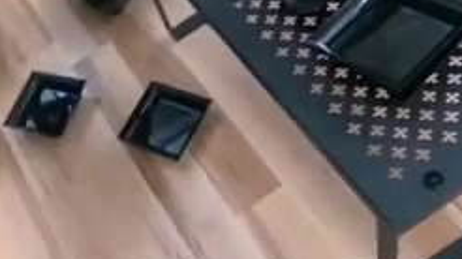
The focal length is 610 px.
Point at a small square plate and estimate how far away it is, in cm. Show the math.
Pixel: (49, 96)
Endpoints: (33, 129), (60, 76)
Span in the image = sqrt((60 - 33)^2 + (129 - 76)^2) = 59 px
True span: about 5.7 cm
Distance = focal length * true span / span in the image = 610 * 5.7 / 59 = 58.9 cm
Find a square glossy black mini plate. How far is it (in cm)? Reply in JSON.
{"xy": [395, 29], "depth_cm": 31.7}
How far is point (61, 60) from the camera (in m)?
0.592
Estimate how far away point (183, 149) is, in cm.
49.7
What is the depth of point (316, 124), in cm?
31.6
